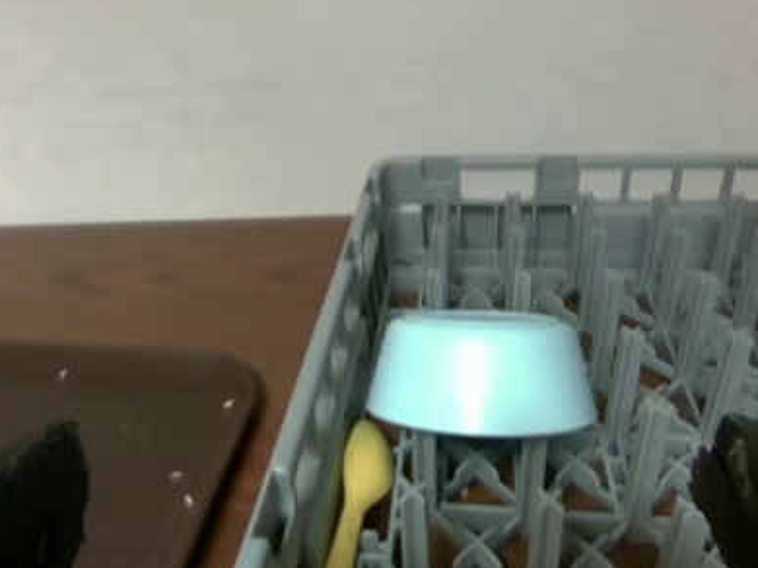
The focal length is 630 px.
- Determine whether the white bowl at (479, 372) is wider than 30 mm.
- Yes.
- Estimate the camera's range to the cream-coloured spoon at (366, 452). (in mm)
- ~335 mm.
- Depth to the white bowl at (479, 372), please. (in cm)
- ~28.3 cm.
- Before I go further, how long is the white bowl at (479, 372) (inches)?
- ~4.0 in.
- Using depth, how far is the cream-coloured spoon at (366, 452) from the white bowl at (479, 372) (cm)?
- ~9.1 cm.
